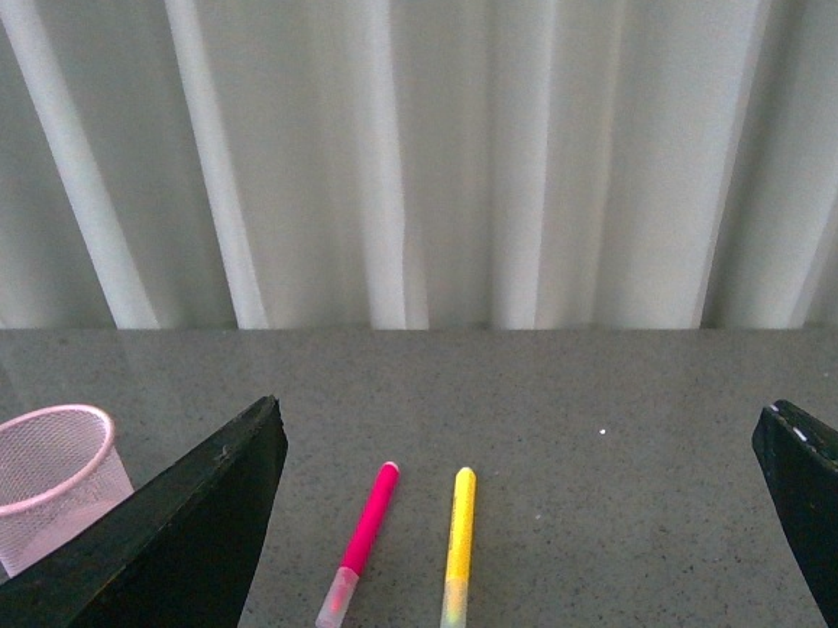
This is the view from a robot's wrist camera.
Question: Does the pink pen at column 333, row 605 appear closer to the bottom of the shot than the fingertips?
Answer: Yes

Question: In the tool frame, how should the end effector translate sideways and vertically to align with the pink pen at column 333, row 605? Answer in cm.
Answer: Left by 9.0 centimetres, down by 28.2 centimetres

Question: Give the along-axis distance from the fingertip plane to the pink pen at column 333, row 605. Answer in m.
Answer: 0.134 metres

